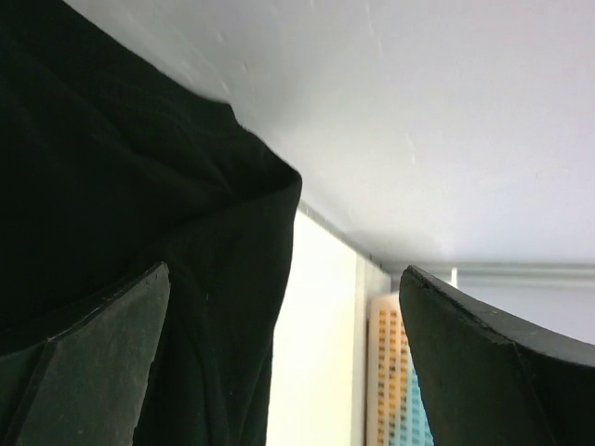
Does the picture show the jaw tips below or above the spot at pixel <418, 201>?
below

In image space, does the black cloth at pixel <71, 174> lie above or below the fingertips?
above

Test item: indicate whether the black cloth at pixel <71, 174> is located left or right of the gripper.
left

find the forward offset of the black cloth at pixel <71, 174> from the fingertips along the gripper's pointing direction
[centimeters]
around 0.8 cm

